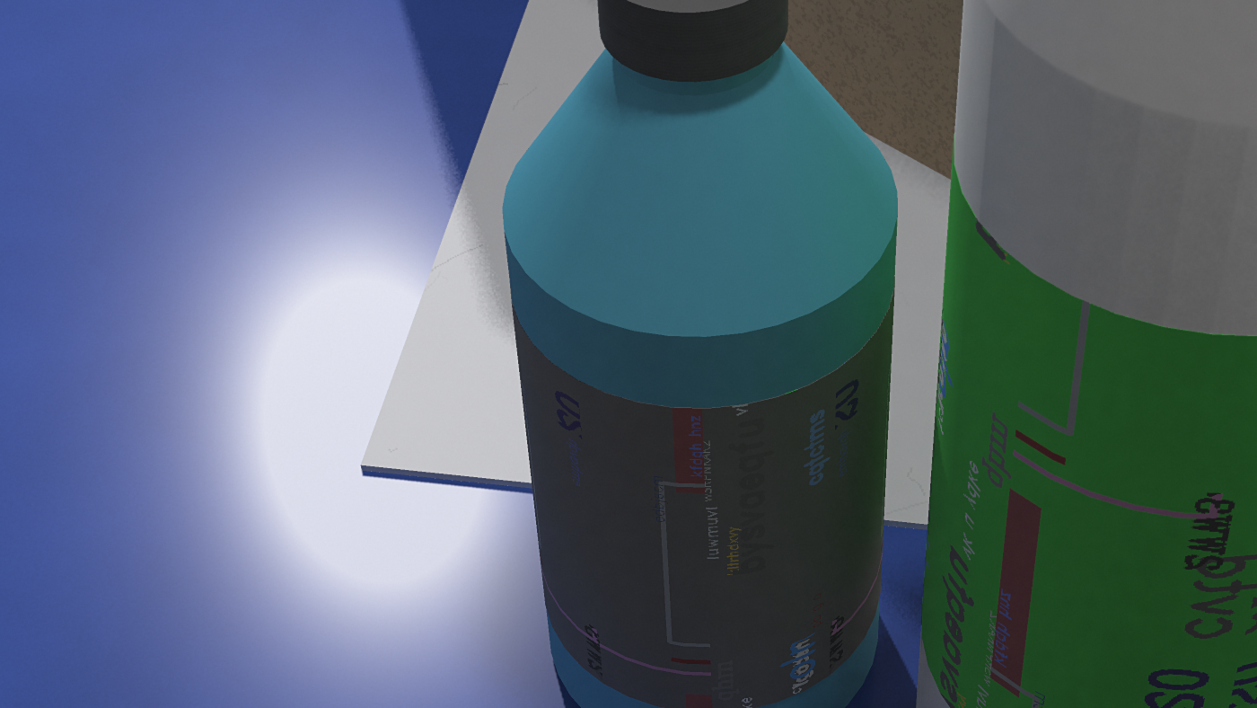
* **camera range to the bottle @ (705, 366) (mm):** 367
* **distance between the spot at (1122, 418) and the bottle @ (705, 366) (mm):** 73
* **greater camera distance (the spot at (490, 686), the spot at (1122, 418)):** spot at (490, 686)
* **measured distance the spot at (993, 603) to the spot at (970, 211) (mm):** 74
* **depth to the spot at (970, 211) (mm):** 329
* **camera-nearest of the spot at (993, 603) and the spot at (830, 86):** spot at (993, 603)
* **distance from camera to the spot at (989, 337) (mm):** 335
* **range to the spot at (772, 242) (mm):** 362
